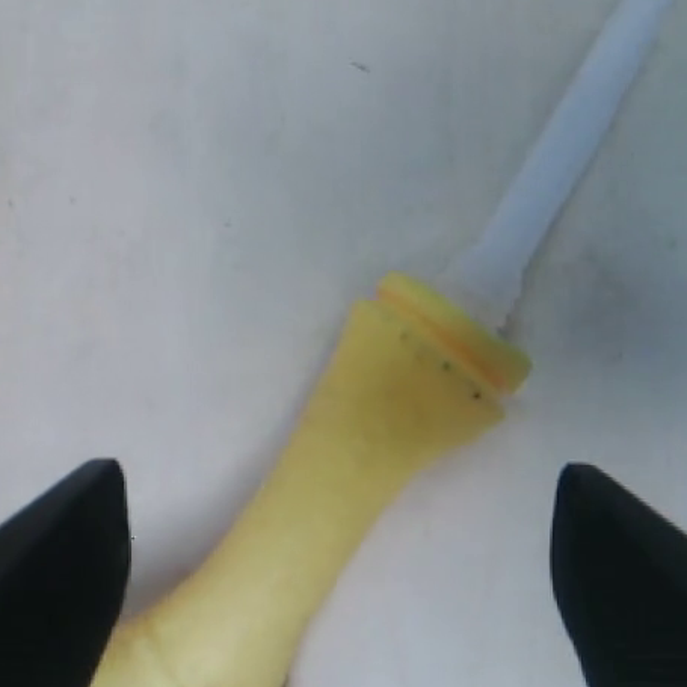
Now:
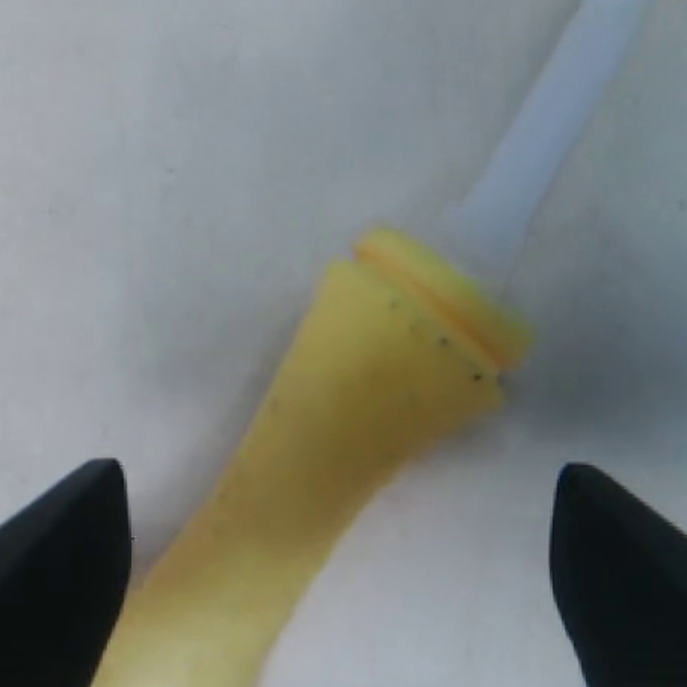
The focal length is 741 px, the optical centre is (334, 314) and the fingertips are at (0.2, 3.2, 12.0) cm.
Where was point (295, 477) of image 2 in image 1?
[323, 480]
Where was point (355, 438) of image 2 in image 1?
[373, 446]
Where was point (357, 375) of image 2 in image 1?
[375, 391]
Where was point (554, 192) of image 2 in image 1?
[558, 231]
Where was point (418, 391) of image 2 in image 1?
[426, 408]
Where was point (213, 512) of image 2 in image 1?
[256, 512]
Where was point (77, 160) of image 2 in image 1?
[146, 217]
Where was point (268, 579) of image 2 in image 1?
[300, 568]
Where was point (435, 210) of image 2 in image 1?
[450, 252]
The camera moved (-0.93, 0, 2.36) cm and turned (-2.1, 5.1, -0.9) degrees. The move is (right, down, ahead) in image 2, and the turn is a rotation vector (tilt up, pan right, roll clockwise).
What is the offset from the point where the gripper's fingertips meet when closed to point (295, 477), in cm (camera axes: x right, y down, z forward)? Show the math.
Match in image 1: (323, 480)
Lens distortion: small
With the camera's turn undone = (323, 480) rotated by (2.1, -5.1, 0.9) degrees = (255, 452)
Parallax in x = 255 - 295 = -40 px
Pixels from centre = 255 - 334 = -79 px
Depth = (focal length · move right - pixels from centre · move ahead) / parallax = (741 · (-0.93) - (-79) · 2.36) / (-40) = (-689.13 - (-186.44)) / (-40) = -502.69 / (-40) = 12.6 cm
Right of the camera = (x - centre x) · depth / focal length = (295 - 334) · 12.6 / 741 = -0.7 cm
Down from the camera = (y - centre y) · depth / focal length = (477 - 314) · 12.6 / 741 = 2.8 cm
From the fingertips = (right, down, depth) - fingertips = (-0.7, 2.8, 12.6) - (0.2, 3.2, 12.0) = (-0.9, -0.4, 0.6) cm
Would closing now pinch that exact spot? maybe
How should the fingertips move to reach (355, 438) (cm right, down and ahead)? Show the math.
Match in image 1: (373, 446)
Lens distortion: small
With the camera's turn undone = (373, 446) rotated by (2.1, -5.1, 0.9) degrees = (305, 418)
Parallax in x = 305 - 355 = -50 px
Pixels from centre = 305 - 334 = -29 px
Depth = (focal length · move right - pixels from centre · move ahead) / parallax = (741 · (-0.93) - (-29) · 2.36) / (-50) = (-689.13 - (-68.44)) / (-50) = -620.69 / (-50) = 12.4 cm
Right of the camera = (x - centre x) · depth / focal length = (355 - 334) · 12.4 / 741 = 0.4 cm
Down from the camera = (y - centre y) · depth / focal length = (438 - 314) · 12.4 / 741 = 2.1 cm
From the fingertips = (right, down, depth) - fingertips = (0.4, 2.1, 12.4) - (0.2, 3.2, 12.0) = (0.2, -1.1, 0.4) cm
Would closing now pinch that exact spot? maybe
